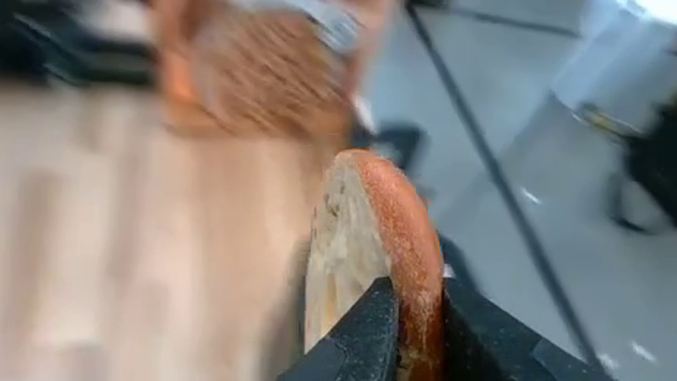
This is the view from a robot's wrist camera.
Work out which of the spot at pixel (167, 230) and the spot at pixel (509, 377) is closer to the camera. The spot at pixel (509, 377).
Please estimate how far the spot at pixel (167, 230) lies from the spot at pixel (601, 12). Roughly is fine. 2.4 meters.
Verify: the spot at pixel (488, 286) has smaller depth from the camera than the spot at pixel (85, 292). No.
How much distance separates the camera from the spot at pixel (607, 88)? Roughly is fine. 2.4 meters.
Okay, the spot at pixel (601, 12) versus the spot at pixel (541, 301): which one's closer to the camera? The spot at pixel (541, 301).
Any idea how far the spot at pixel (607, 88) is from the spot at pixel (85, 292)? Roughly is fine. 2.6 meters.
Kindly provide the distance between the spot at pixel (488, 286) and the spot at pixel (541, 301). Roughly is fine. 0.2 meters.
